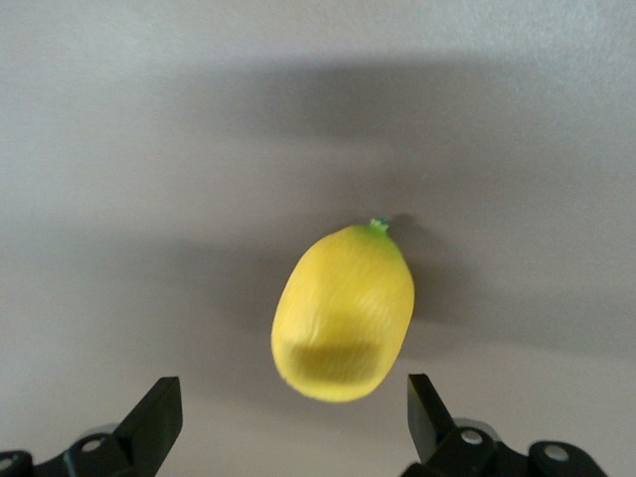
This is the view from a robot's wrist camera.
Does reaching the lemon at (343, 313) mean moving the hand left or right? Right.
